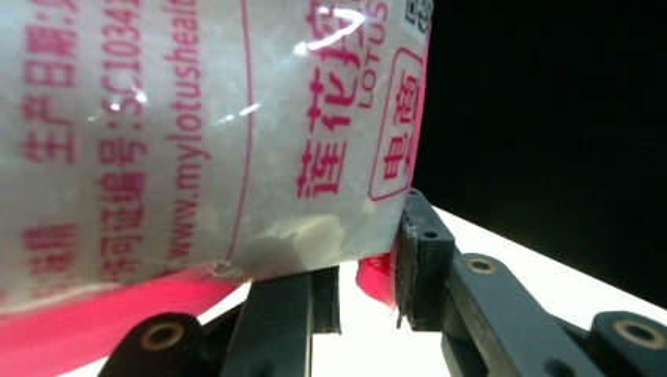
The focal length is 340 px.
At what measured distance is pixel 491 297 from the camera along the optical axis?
0.06m

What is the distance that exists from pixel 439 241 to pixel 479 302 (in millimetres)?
16

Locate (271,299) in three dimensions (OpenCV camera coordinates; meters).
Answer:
(-0.011, 0.020, 0.062)

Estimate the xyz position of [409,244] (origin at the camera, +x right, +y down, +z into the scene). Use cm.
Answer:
(1.7, 1.3, 7.8)

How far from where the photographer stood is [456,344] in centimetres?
7.4

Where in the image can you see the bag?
[195, 142]

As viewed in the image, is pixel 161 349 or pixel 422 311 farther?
pixel 422 311

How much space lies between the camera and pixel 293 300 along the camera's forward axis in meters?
0.06

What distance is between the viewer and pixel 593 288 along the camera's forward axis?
25.4 centimetres

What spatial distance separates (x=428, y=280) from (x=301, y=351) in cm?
3.8

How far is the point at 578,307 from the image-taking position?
0.766 feet

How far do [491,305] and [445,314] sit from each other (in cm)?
1.9

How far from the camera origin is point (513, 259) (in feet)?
0.89

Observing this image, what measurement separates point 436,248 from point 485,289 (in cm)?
1.3

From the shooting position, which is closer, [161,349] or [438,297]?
[161,349]

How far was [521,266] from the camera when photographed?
0.870ft

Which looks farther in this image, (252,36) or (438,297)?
(438,297)

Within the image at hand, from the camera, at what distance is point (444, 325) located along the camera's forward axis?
0.264 ft
